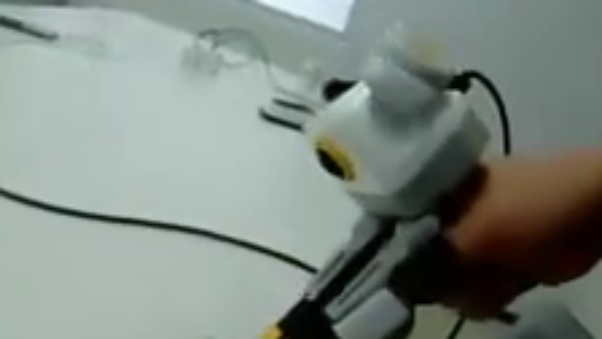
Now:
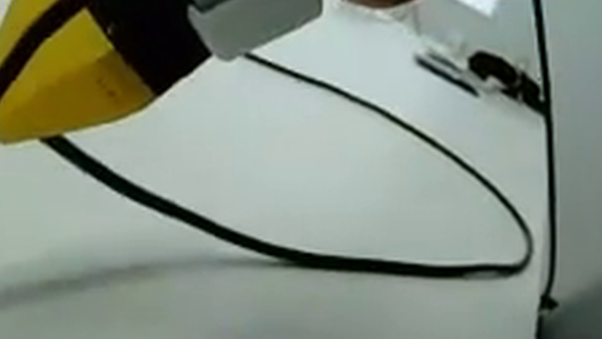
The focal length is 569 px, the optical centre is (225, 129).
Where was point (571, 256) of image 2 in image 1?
hidden
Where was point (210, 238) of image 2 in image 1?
out of view
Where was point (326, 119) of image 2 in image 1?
[147, 257]
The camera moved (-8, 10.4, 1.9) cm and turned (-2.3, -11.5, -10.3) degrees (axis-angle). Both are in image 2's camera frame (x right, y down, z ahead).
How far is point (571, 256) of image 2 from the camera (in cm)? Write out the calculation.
Same point in image 1: hidden, so can't triangulate
Estimated depth ~ 211.3 cm
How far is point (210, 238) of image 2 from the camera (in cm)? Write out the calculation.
Same point in image 1: out of view, so can't triangulate
Estimated depth ~ 26.5 cm
